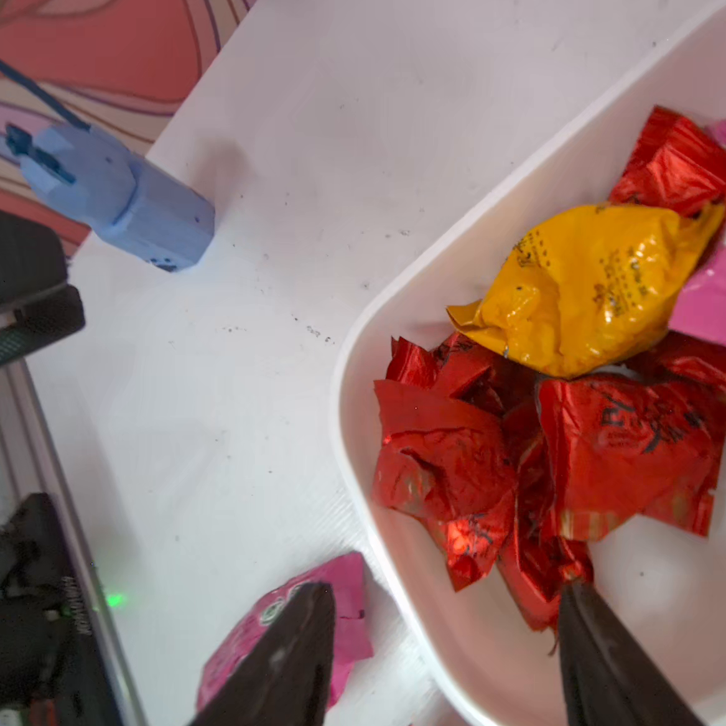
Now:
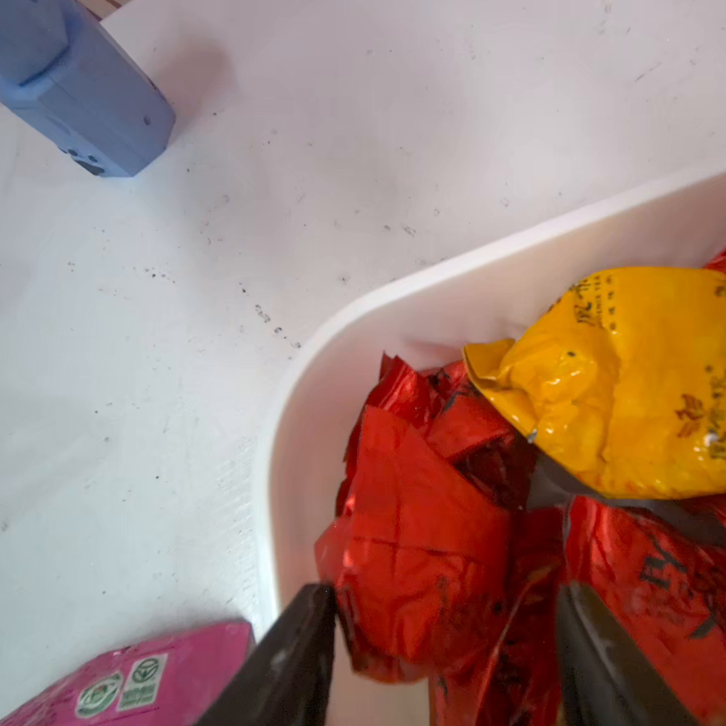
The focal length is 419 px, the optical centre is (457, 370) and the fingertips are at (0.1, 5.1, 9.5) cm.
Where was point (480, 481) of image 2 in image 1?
[480, 408]
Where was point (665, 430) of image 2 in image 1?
[590, 314]
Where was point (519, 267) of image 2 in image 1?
[476, 239]
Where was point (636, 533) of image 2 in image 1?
[593, 394]
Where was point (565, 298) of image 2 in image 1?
[511, 255]
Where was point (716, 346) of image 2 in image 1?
[602, 245]
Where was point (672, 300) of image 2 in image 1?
[575, 229]
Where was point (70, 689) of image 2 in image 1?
[252, 612]
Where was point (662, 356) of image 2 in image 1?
[579, 268]
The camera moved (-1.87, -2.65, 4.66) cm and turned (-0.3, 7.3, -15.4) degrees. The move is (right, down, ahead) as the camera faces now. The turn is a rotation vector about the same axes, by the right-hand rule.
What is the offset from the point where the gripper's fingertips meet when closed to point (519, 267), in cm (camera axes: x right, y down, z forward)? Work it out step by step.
In image 1: (476, 239)
Lens distortion: small
With the camera's turn undone = (476, 239) rotated by (0.3, -7.3, 15.4) degrees = (458, 240)
Shift in x = 458 − 519 = -61 px
Pixels from centre = 458 − 457 = 1 px
Depth = (focal length × move right − pixels from centre × move ahead) ÷ shift = (419 × (-1.87) − 1 × 4.66) ÷ (-61) = (-783.53 − 4.66) ÷ (-61) = -788.19 ÷ (-61) = 12.9 cm
Right of the camera ≈ 1.9 cm
Down from the camera ≈ -3.0 cm
From the fingertips = (right, down, depth) − fingertips = (1.9, -3.0, 12.9) − (0.1, 5.1, 9.5) = (1.8, -8.1, 3.4) cm
Between the fingers? no
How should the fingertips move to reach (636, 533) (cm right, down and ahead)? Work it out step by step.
In image 1: (593, 394)
Lens distortion: small
With the camera's turn undone = (593, 394) rotated by (0.3, -7.3, 15.4) degrees = (526, 418)
Shift in y = 418 − 533 = -115 px
Pixels from centre = 418 − 370 = 48 px
Depth = (focal length × move down − pixels from centre × move ahead) ÷ shift = (419 × (-2.65) − 48 × 4.66) ÷ (-115) = (-1110.35 − 223.68) ÷ (-115) = -1334.03 ÷ (-115) = 11.6 cm
Right of the camera ≈ 5.0 cm
Down from the camera ≈ 4.2 cm
From the fingertips = (right, down, depth) − fingertips = (5.0, 4.2, 11.6) − (0.1, 5.1, 9.5) = (4.9, -0.9, 2.1) cm
Between the fingers? no
